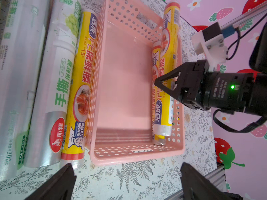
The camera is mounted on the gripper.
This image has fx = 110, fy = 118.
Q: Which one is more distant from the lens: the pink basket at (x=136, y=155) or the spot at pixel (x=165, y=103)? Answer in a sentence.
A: Comparing the pink basket at (x=136, y=155) with the spot at pixel (x=165, y=103), the object at greater depth is the spot at pixel (x=165, y=103).
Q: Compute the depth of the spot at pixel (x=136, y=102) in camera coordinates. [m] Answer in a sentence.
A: The range from the camera to the spot at pixel (x=136, y=102) is 0.329 m.
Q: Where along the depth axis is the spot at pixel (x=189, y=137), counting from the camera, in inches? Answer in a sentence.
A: The z-distance from the camera to the spot at pixel (x=189, y=137) is 18.1 in.
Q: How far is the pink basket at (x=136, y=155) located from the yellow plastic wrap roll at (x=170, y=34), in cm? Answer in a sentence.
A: The distance from the pink basket at (x=136, y=155) to the yellow plastic wrap roll at (x=170, y=34) is 27.7 cm.
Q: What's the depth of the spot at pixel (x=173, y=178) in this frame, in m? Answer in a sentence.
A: Measured from the camera, the spot at pixel (x=173, y=178) is 0.378 m away.
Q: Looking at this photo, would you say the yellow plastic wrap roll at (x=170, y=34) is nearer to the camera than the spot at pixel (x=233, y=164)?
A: Yes.
